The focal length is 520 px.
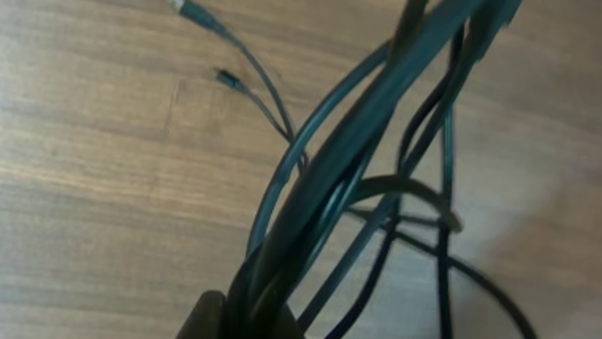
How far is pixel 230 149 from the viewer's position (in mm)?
404

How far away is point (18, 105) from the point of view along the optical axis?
1.139ft

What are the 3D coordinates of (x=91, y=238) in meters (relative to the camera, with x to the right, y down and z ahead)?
(-0.156, 0.051, 0.370)

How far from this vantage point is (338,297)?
0.442 metres

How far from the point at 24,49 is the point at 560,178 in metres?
0.484

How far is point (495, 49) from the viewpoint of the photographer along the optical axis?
485 mm

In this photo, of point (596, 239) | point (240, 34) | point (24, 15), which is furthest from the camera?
point (596, 239)

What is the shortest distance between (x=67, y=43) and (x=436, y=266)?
1.177 ft

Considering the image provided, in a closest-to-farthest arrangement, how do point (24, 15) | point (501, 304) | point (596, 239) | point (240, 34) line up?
1. point (24, 15)
2. point (240, 34)
3. point (501, 304)
4. point (596, 239)

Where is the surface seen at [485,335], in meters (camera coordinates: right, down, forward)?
(0.165, 0.150, 0.495)

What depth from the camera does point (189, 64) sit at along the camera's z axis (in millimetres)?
388

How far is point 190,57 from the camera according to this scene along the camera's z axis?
38.8 centimetres

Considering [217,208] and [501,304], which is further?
[501,304]

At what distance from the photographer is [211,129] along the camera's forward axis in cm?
39.7

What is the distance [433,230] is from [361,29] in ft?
0.619

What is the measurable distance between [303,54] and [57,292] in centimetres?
26.3

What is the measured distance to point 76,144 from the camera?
0.363m

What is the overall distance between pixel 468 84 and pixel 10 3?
384 millimetres

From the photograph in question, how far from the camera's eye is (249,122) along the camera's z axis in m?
0.408

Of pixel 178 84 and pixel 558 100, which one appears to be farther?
pixel 558 100

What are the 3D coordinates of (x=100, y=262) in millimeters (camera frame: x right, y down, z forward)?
(-150, 69, 374)

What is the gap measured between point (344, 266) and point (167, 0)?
0.842 ft

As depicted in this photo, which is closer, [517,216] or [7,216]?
[7,216]
